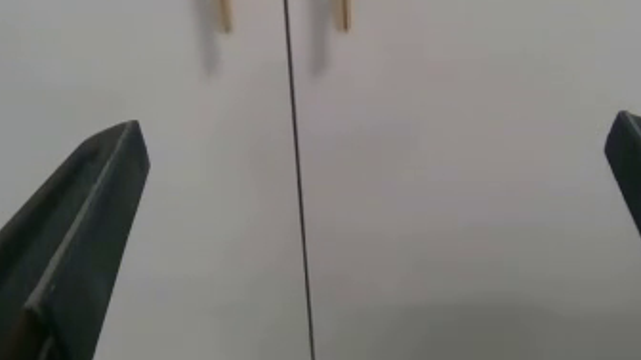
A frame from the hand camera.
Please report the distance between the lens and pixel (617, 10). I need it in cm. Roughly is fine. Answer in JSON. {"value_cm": 44}
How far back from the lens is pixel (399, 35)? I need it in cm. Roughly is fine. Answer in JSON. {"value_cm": 45}
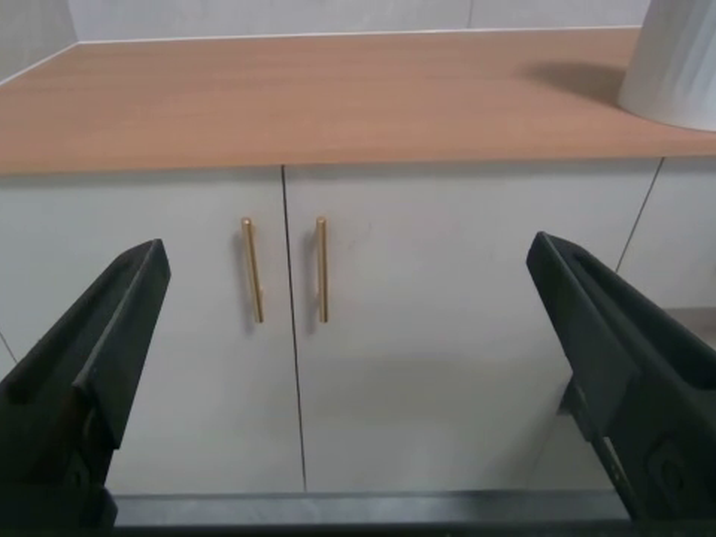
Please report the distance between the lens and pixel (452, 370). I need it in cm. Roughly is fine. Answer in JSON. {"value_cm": 73}
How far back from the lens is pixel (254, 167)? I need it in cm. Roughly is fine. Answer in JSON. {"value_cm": 50}
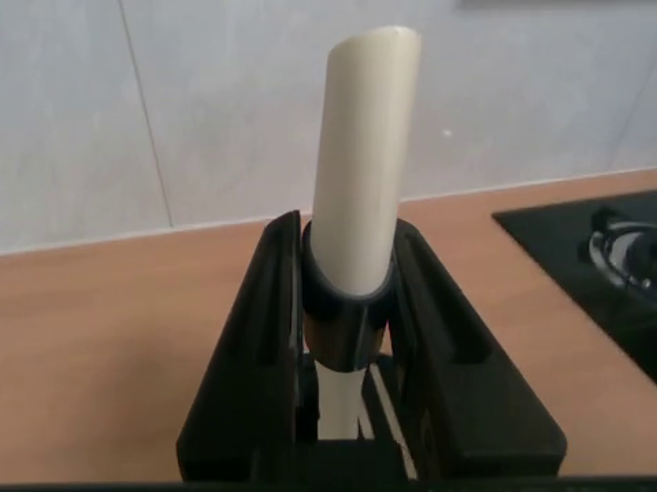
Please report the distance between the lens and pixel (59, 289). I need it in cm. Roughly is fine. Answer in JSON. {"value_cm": 55}
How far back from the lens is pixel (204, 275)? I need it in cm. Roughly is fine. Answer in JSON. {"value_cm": 59}
